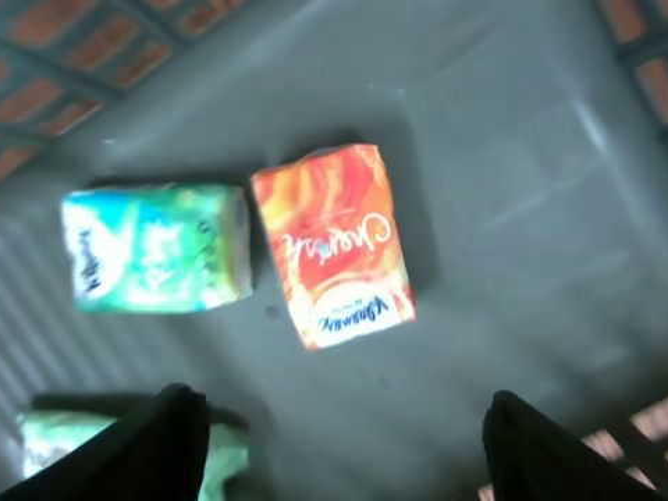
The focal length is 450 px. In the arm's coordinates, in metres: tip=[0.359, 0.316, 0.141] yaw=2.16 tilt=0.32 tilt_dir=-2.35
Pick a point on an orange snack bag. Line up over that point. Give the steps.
Orange snack bag: pixel (326, 194)
Spot straight below the gripper: (354, 303)
Offset right in the image ≈ -0.011 m
Offset up in the image ≈ 0.045 m
Image right, in the arm's axes = (cos(yaw), sin(yaw)) = (cos(2.16), sin(2.16)) = (-0.556, 0.831)
Image up, in the arm's axes = (-sin(yaw), cos(yaw)) = (-0.831, -0.556)
Move = offset right · image right + offset up · image up = -0.011 · (-0.556, 0.831) + 0.045 · (-0.831, -0.556) = (-0.031, -0.034) m
Target = tip + move = (0.359, 0.316) + (-0.031, -0.034) = (0.328, 0.282) m
Length of the move = √((-0.031)² + (-0.034)²) = 0.046 m
Lined up already (within 0.02 m)? 0.046 ≥ 0.02, so no
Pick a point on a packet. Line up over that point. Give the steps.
Packet: pixel (155, 238)
Spot straight below the gripper: (354, 303)
Offset right in the image ≈ -0.083 m
Offset up in the image ≈ 0.025 m
Image right, in the arm's axes = (cos(yaw), sin(yaw)) = (cos(2.16), sin(2.16)) = (-0.556, 0.831)
Image up, in the arm's axes = (-sin(yaw), cos(yaw)) = (-0.831, -0.556)
Move = offset right · image right + offset up · image up = -0.083 · (-0.556, 0.831) + 0.025 · (-0.831, -0.556) = (0.025, -0.083) m
Target = tip + move = (0.359, 0.316) + (0.025, -0.083) = (0.384, 0.233) m
Length of the move = √(0.025² + (-0.083)²) = 0.087 m
Lined up already (within 0.02 m)? 0.087 ≥ 0.02, so no
